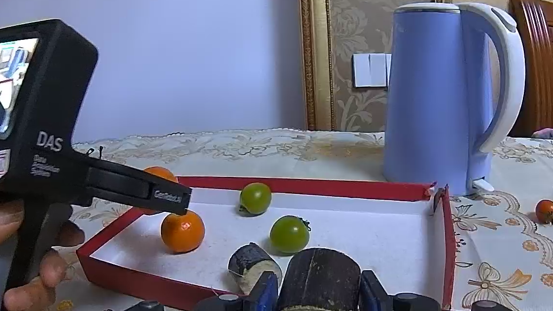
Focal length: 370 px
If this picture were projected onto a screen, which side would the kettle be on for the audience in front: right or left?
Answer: Right
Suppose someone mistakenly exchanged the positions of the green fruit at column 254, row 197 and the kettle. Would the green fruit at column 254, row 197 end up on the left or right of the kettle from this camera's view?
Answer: Right
